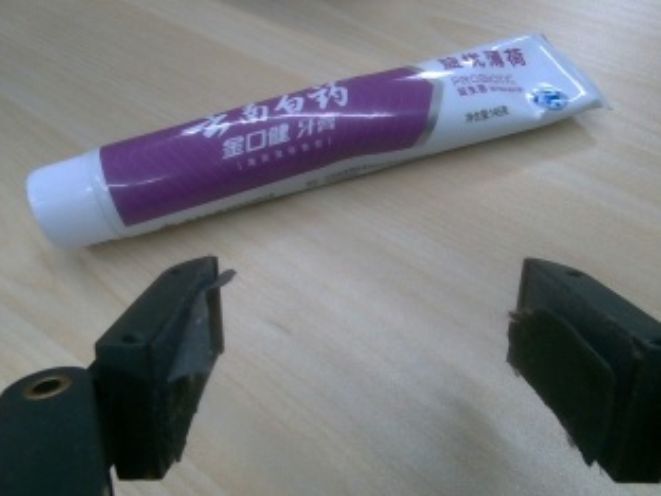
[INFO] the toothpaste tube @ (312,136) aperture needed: 3.0 centimeters.
